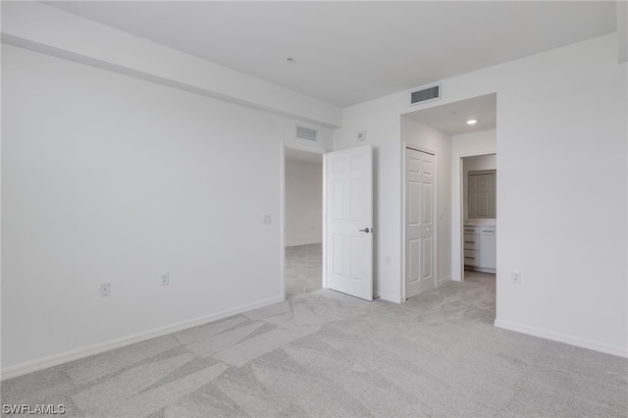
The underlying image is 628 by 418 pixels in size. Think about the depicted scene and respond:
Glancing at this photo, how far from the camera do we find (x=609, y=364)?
2.47m

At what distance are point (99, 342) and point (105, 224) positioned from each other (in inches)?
39.8

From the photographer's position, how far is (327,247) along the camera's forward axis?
4766mm

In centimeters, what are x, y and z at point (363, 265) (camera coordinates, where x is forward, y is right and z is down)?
(420, 66, 75)

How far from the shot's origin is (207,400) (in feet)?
6.62

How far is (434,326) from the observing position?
3238mm

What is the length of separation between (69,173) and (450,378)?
3.33 meters

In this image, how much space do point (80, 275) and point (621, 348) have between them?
4.51 metres

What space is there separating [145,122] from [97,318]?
5.86 feet

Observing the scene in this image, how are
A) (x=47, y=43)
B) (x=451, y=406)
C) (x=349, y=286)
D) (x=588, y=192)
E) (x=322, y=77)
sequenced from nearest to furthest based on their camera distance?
1. (x=451, y=406)
2. (x=47, y=43)
3. (x=588, y=192)
4. (x=322, y=77)
5. (x=349, y=286)

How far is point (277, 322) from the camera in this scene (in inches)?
132

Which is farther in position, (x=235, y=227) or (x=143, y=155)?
(x=235, y=227)

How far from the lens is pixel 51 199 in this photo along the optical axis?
2461 millimetres

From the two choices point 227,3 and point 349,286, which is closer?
point 227,3

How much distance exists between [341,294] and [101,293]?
2841 millimetres

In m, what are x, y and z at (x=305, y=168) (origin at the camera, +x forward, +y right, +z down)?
(9.63, -0.26, -1.25)

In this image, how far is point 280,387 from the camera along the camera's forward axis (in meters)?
2.17

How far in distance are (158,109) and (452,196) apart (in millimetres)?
4396

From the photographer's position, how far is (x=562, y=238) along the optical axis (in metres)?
2.88

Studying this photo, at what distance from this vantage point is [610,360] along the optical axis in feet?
8.32

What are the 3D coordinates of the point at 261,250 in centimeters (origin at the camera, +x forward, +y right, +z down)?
(389, -65, 52)

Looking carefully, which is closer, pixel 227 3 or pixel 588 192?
pixel 227 3

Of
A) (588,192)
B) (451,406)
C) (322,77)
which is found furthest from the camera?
(322,77)
